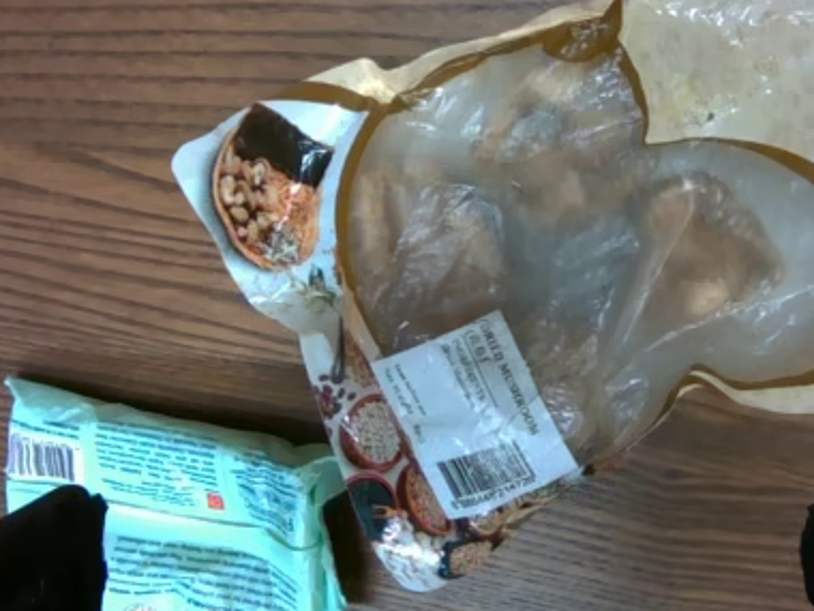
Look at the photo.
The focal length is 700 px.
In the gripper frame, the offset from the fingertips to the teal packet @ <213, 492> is 7.8 cm left, 7.5 cm down and 8.8 cm forward.
